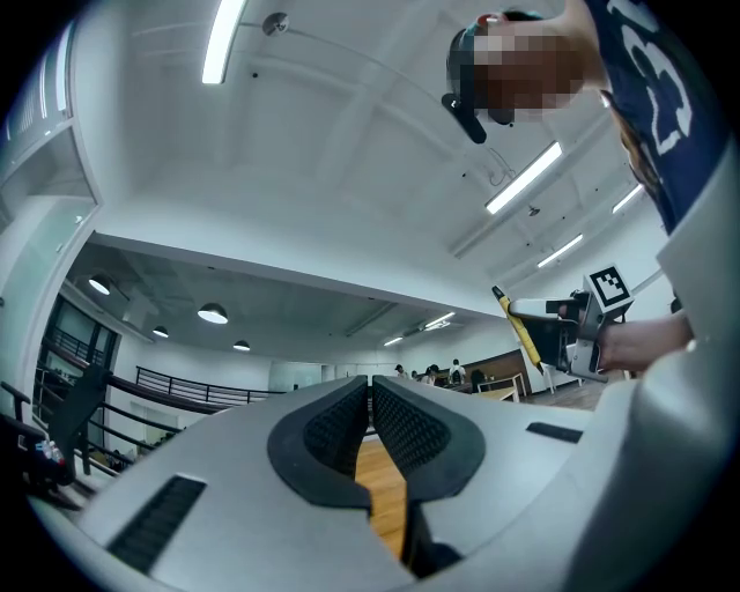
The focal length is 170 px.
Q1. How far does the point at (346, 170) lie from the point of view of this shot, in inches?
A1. About 85.8 inches

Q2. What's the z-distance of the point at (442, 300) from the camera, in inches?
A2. About 95.3 inches

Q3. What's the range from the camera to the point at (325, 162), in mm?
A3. About 2040 millimetres

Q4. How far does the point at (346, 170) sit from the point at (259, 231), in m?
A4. About 1.528 metres

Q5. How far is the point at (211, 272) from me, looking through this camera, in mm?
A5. About 3345 millimetres

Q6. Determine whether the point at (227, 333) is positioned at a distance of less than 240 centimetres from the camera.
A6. Nope

